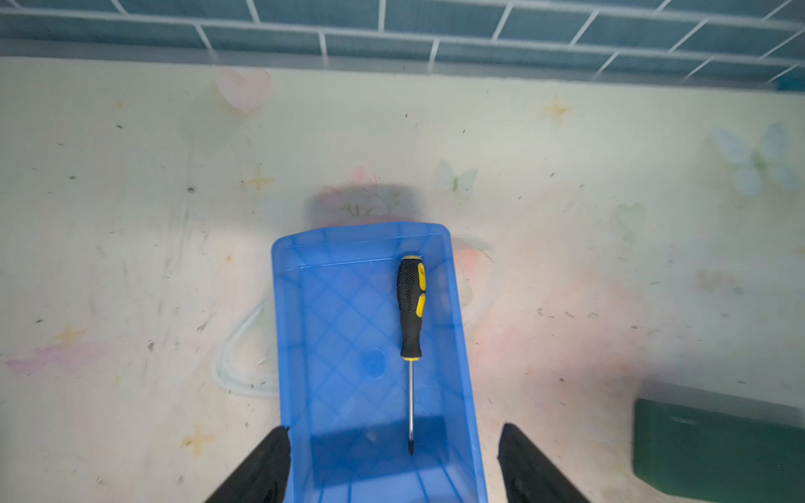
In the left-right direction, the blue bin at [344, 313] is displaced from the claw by 4.8 cm left.
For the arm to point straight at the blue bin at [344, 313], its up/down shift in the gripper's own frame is 7.0 cm down.
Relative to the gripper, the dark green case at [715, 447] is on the right.
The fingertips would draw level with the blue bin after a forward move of 14.5 cm.
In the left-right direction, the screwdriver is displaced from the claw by 1.2 cm right.
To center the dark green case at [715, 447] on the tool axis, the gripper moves 28.1 cm right and 16.3 cm down.
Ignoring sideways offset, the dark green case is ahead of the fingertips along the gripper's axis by 8.8 cm.
